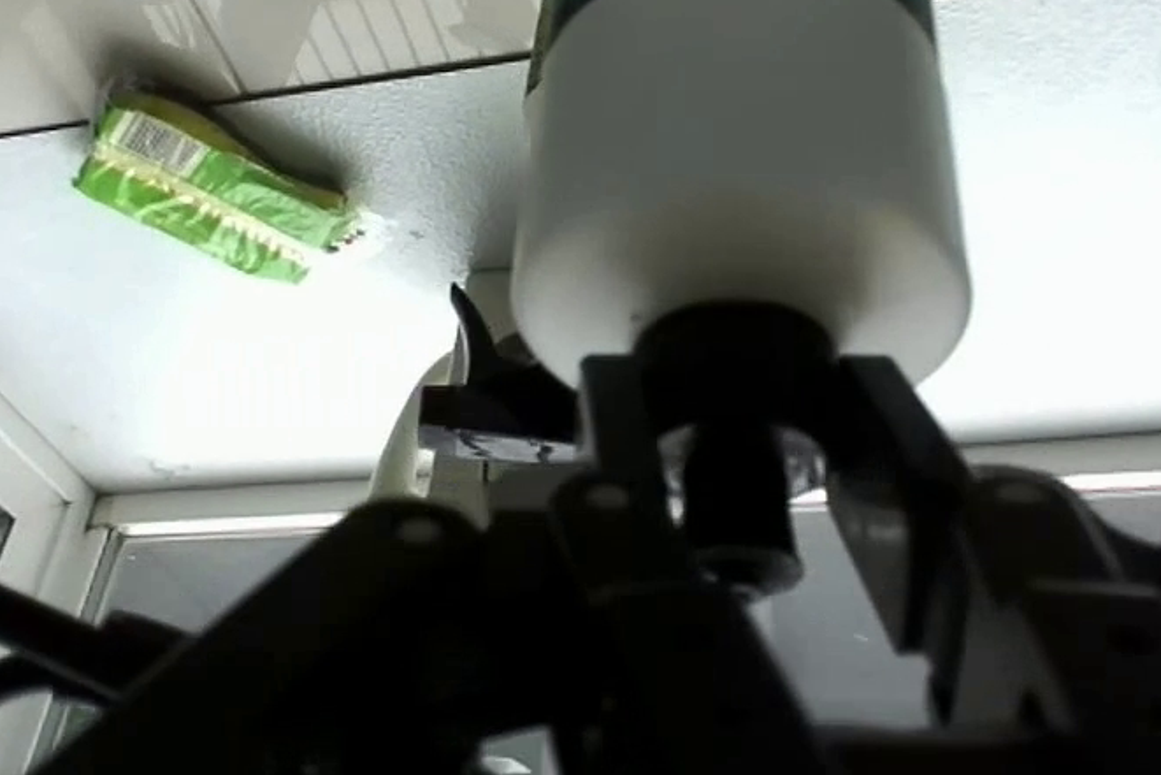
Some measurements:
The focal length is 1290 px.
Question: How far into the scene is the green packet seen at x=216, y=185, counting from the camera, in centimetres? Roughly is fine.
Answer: 60 centimetres

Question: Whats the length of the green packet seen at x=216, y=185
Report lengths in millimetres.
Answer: 127 millimetres

